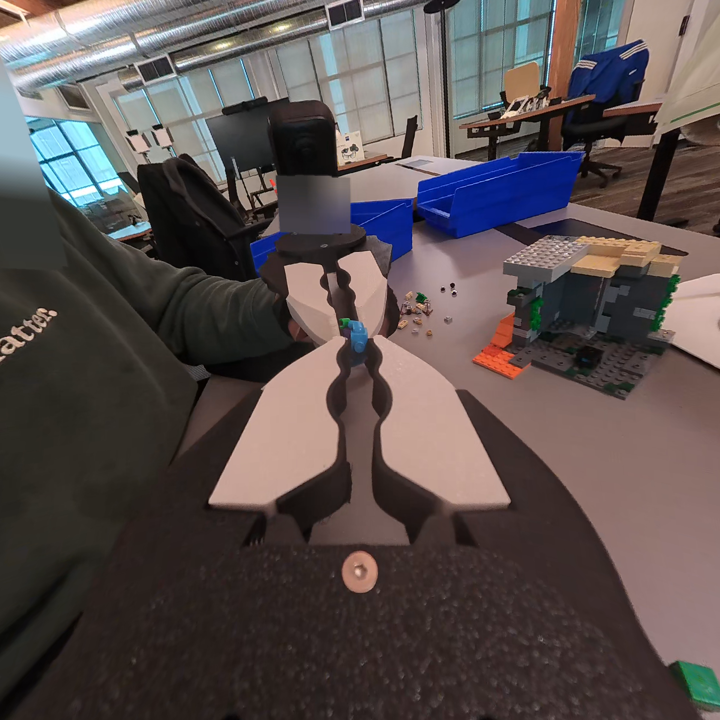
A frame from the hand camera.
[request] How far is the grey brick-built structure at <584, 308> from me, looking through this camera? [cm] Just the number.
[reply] 32.3
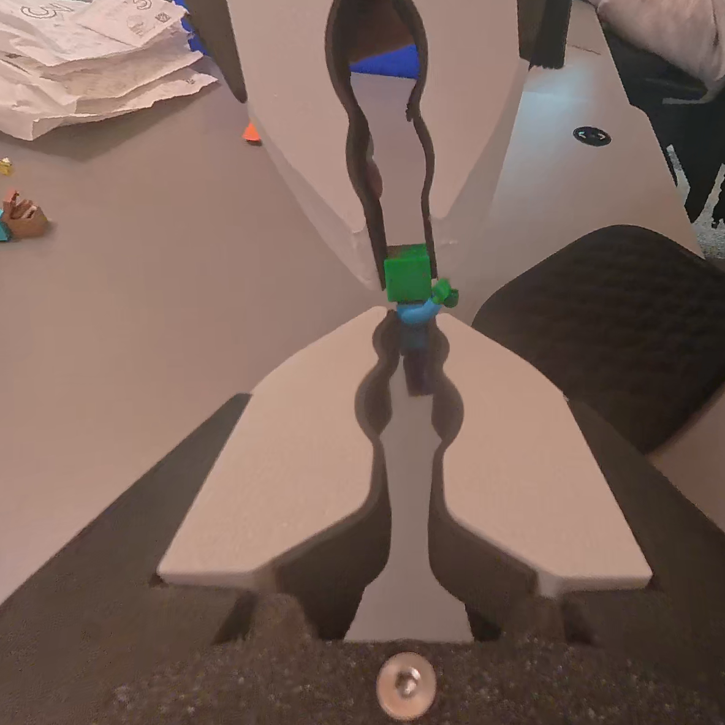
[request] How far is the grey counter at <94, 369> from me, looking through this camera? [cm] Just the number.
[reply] 28.7
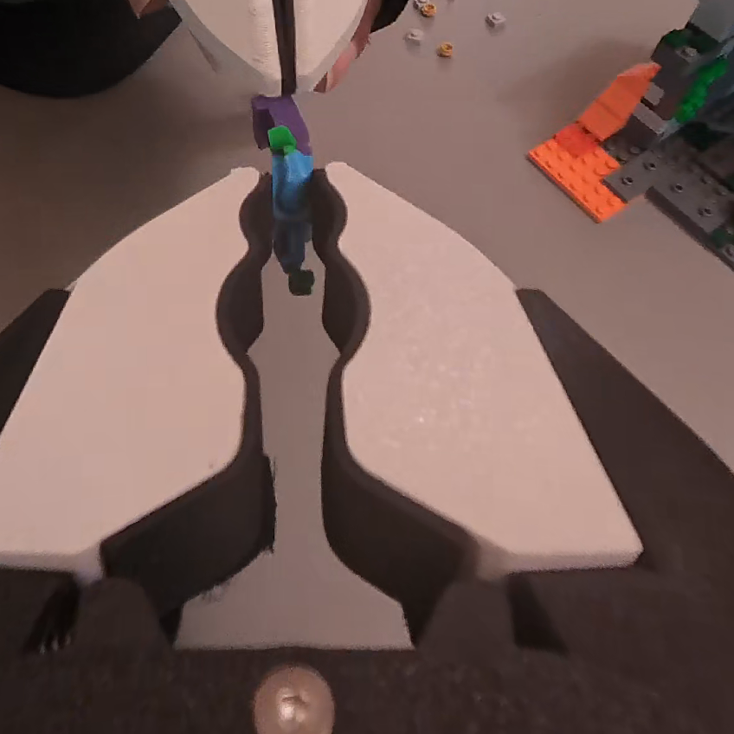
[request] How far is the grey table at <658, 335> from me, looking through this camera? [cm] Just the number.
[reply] 31.3
